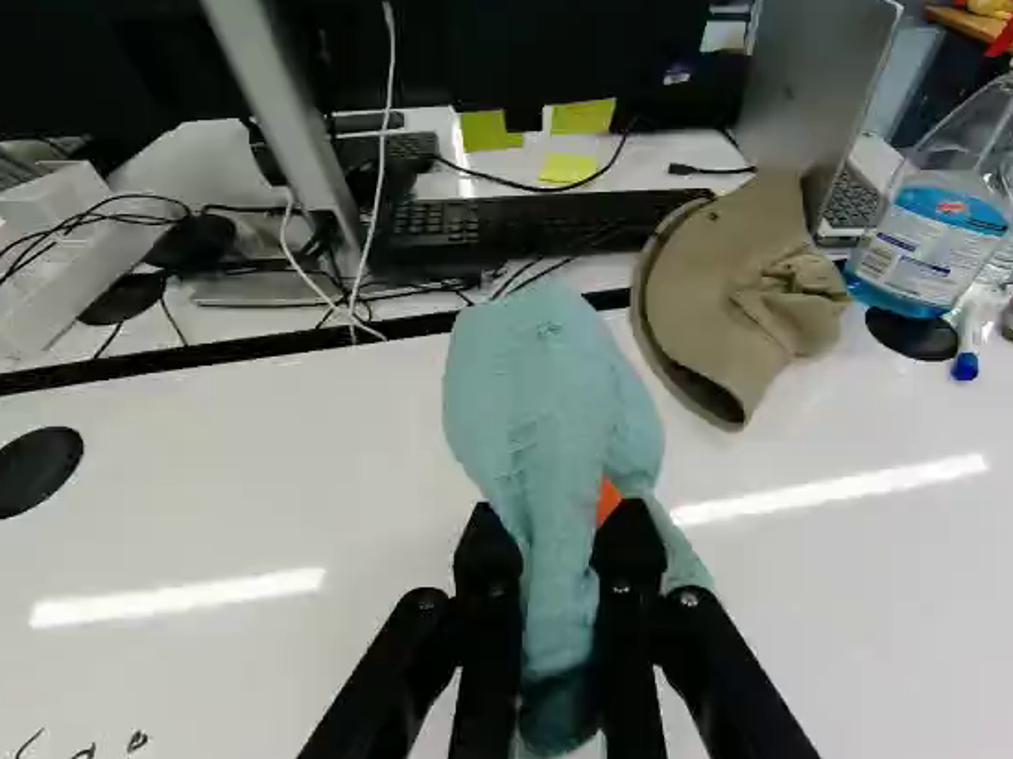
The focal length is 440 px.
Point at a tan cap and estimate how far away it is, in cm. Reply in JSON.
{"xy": [744, 303], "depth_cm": 42.1}
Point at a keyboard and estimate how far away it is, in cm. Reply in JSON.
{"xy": [500, 224], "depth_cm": 51.0}
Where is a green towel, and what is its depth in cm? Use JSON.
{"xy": [548, 397], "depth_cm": 12.3}
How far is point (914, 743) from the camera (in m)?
0.24
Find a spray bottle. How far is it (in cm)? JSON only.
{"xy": [932, 228], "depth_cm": 39.4}
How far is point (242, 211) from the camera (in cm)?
54.8
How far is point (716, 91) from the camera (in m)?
0.69
